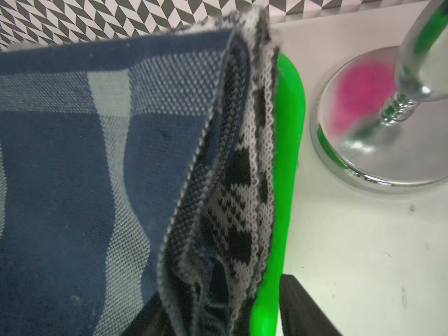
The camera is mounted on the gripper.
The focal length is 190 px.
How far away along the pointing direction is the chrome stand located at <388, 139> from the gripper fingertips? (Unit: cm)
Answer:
12.4
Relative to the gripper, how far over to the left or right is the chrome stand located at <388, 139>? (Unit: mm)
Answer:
right by 178
